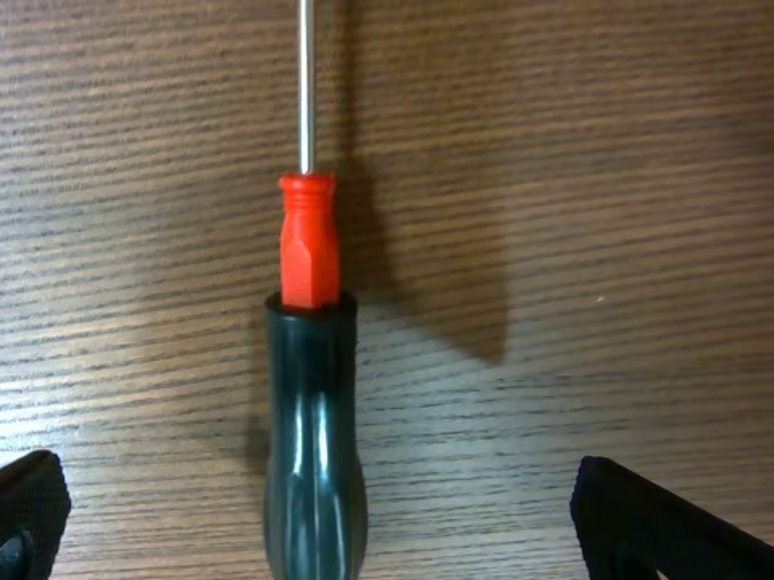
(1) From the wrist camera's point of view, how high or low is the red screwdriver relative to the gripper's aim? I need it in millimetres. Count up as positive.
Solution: -16
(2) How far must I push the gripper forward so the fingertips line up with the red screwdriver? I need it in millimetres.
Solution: 7
